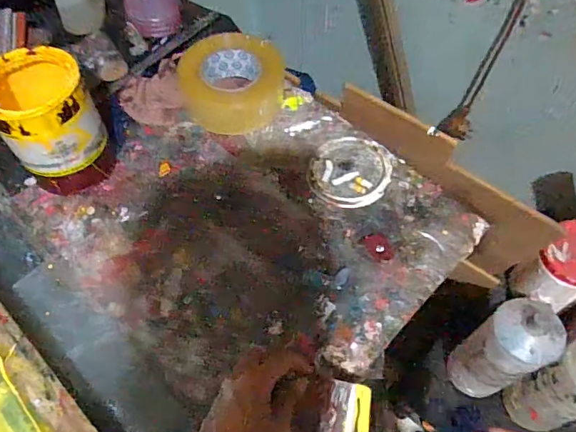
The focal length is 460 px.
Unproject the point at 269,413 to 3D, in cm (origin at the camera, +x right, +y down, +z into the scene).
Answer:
(-1.9, 19.6, 43.8)

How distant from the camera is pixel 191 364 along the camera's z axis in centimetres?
46.3

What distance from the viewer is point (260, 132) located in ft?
2.03

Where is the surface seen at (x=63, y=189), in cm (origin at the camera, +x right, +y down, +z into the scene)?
(-27.9, -3.2, 55.8)

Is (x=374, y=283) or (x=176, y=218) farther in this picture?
(x=176, y=218)

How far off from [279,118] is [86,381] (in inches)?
15.90

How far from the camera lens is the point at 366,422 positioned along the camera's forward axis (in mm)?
407

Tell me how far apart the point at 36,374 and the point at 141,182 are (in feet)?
0.86

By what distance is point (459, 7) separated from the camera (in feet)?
2.39

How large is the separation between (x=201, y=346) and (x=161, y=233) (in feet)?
0.49

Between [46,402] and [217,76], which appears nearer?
[46,402]

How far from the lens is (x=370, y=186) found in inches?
22.11

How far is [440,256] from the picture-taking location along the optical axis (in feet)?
1.69

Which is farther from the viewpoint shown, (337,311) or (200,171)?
(200,171)

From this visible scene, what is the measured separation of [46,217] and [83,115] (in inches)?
5.45

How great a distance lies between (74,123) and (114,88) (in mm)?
162

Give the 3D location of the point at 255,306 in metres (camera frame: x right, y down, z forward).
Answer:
(-0.037, 0.100, 0.494)

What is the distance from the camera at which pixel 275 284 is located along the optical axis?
50.6 cm

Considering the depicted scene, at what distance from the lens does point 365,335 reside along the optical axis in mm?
469

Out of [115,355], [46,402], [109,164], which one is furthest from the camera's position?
[109,164]

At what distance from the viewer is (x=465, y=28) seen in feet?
2.43

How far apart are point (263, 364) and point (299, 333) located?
0.05 m

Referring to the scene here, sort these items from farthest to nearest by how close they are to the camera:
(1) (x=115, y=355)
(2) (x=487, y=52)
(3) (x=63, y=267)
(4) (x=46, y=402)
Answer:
(2) (x=487, y=52), (3) (x=63, y=267), (1) (x=115, y=355), (4) (x=46, y=402)
